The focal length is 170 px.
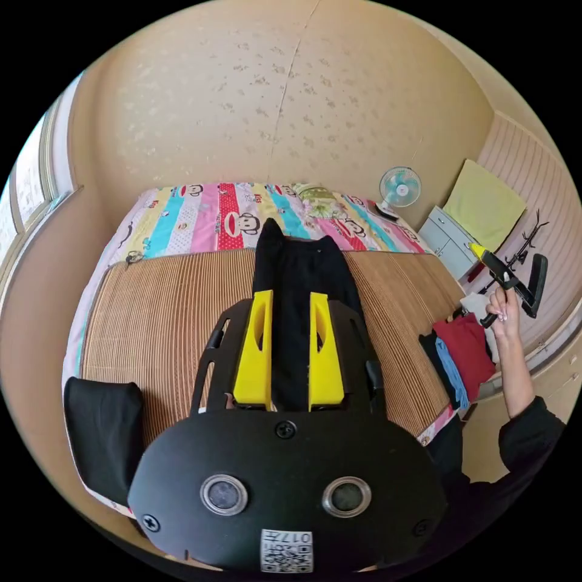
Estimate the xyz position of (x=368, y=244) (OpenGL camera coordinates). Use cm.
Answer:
(46.4, 32.8, -95.1)

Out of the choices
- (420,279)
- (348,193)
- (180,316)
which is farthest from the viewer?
(348,193)

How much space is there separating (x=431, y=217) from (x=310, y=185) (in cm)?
185.9

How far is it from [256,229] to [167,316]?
0.55 metres

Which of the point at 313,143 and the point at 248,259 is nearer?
the point at 248,259

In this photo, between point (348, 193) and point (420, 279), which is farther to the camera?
point (348, 193)

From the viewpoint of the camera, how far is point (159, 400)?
30.0cm

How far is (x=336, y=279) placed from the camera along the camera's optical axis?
2.140 ft

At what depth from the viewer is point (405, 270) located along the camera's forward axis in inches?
34.18

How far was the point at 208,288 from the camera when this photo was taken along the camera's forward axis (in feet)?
1.74

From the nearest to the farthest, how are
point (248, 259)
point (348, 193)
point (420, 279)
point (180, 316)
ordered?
1. point (180, 316)
2. point (248, 259)
3. point (420, 279)
4. point (348, 193)

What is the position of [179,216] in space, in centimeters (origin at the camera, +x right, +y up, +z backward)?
(-60.9, 43.7, -74.2)

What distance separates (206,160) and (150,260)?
90.7cm

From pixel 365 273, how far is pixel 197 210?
95.3 cm

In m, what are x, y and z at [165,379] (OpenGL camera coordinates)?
(-0.324, -0.206, -0.336)

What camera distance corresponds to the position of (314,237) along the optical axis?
2.789ft

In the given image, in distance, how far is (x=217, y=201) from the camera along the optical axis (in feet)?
2.91

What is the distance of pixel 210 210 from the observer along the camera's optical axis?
81.8 centimetres

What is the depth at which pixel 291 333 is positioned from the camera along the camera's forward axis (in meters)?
0.49

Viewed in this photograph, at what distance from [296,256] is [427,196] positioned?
2.18 metres

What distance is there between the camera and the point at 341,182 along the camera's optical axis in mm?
1300

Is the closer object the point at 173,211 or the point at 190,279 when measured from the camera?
the point at 190,279

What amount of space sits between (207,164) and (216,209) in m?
0.51
